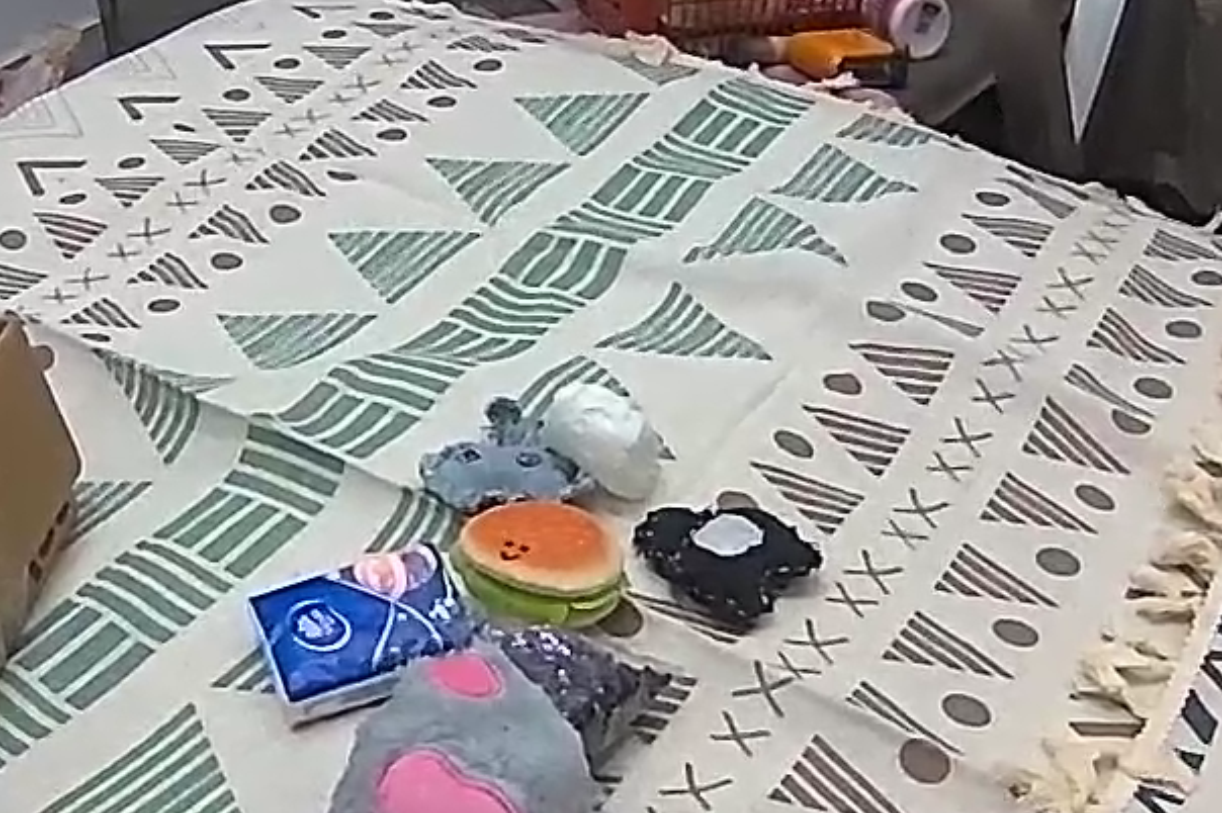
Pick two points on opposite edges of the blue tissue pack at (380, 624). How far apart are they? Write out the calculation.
Actual size ≈ 7.1 cm
Endpoints: (267, 663), (461, 598)
Size in pixels = √((461 - 267)² + (663 - 598)²) = 205 px
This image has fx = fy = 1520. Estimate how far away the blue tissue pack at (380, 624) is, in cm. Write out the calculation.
Distance from the camera = focal length · actual size / size in pixels = 1520 · 7.1 / 205 = 52.6 cm
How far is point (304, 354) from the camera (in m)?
0.701
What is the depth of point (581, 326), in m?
0.684
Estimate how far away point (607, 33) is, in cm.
94.5
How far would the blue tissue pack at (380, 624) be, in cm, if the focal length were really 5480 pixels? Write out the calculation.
Distance from the camera = focal length · actual size / size in pixels = 5480 · 7.1 / 205 = 189.8 cm
